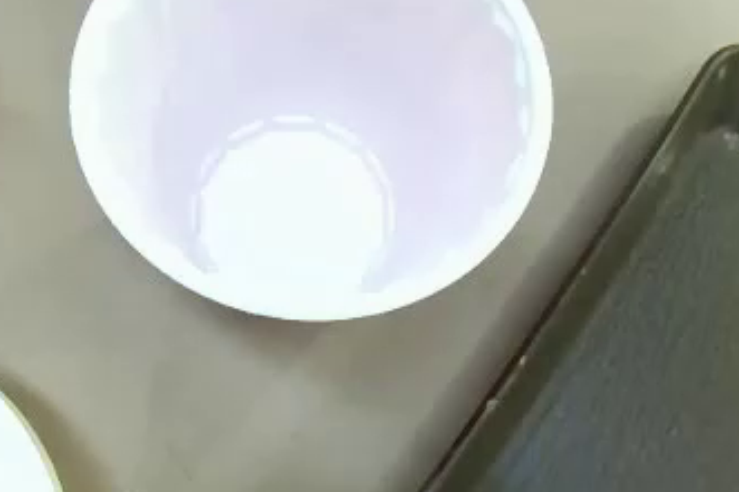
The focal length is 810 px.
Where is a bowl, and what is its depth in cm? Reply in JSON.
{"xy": [349, 150], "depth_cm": 26.4}
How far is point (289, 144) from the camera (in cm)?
26.2
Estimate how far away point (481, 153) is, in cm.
18.5
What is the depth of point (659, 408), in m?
0.262
